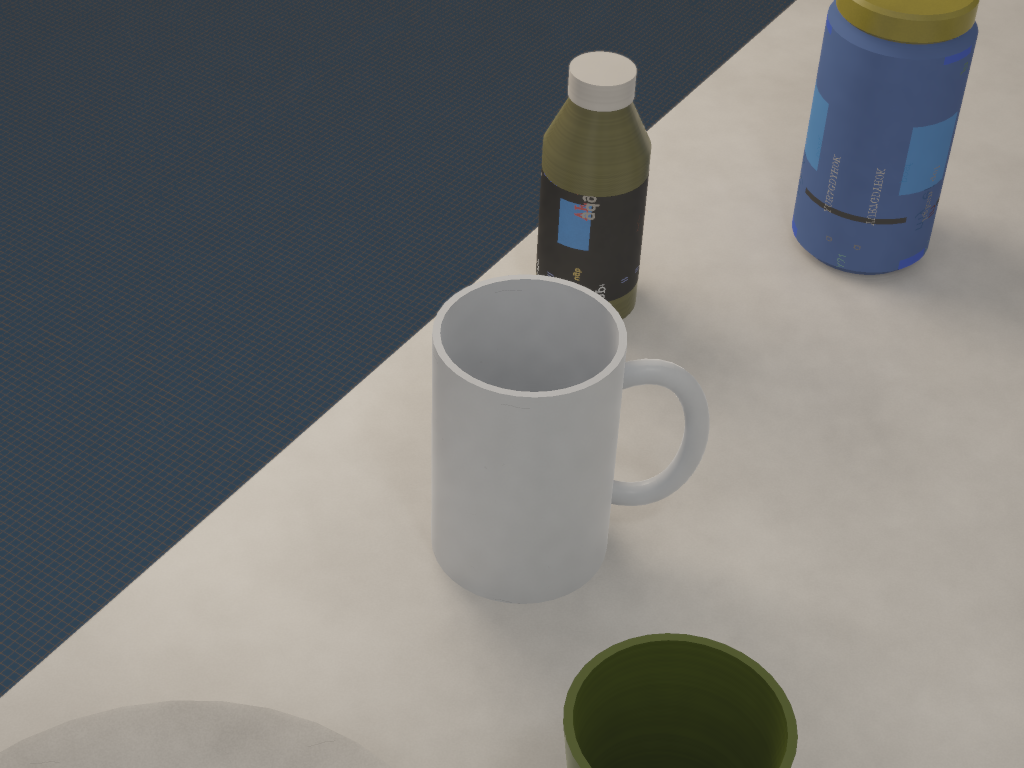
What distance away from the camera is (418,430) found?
0.78m

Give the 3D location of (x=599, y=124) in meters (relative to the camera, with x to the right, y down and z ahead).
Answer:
(0.039, -0.116, 0.771)

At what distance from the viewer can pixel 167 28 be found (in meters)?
2.83

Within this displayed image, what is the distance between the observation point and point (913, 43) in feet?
2.58

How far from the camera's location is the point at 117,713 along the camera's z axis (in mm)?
628

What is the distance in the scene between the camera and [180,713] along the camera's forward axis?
630mm

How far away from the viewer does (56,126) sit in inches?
102.06

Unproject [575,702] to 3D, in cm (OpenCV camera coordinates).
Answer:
(2.0, 9.8, 53.6)

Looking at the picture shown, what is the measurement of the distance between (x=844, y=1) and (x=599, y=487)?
0.28 m

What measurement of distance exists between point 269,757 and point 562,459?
0.499 feet

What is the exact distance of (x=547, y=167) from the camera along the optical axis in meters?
0.79

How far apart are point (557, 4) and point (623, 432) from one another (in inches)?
88.73

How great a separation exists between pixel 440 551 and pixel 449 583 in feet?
0.04

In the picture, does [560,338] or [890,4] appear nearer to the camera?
[560,338]

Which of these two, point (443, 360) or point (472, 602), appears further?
point (472, 602)

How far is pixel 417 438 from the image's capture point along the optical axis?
77.1cm

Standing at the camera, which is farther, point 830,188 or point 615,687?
point 830,188
